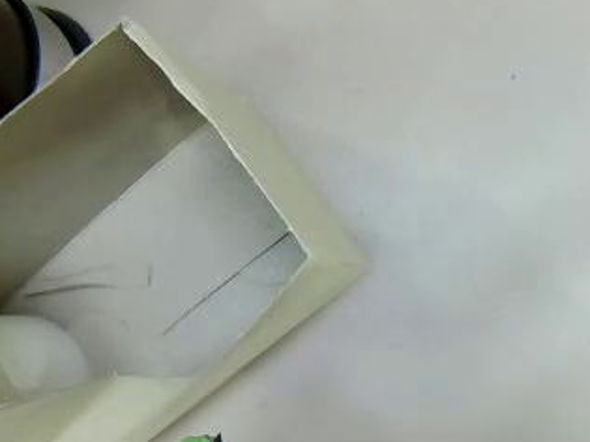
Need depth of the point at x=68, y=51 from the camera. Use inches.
~10.8 inches.
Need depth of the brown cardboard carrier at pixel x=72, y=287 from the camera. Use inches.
~10.7 inches.
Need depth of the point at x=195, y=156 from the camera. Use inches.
~10.4 inches.
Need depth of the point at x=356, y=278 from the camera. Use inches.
~9.5 inches.
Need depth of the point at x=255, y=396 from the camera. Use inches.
~9.7 inches.
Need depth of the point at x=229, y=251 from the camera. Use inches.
~10.0 inches.
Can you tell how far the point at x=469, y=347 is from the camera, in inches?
~8.9 inches.
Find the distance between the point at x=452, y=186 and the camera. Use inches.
~9.3 inches.
